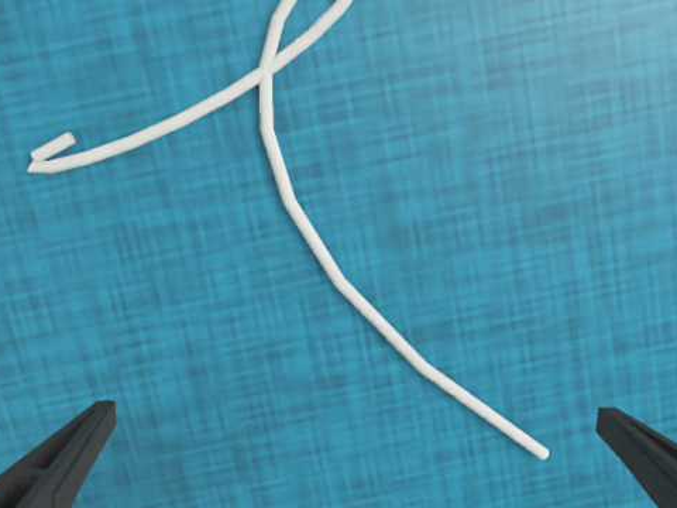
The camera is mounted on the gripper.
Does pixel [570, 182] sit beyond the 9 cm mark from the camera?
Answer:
yep
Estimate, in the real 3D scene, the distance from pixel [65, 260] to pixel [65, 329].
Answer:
2.2 cm
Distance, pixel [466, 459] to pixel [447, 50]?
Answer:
13.4 cm
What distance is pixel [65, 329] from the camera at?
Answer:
21.4 cm
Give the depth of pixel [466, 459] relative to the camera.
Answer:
23.6 cm
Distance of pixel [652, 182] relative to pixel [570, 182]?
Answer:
2.6 cm
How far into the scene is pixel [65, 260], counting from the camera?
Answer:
21.0 cm
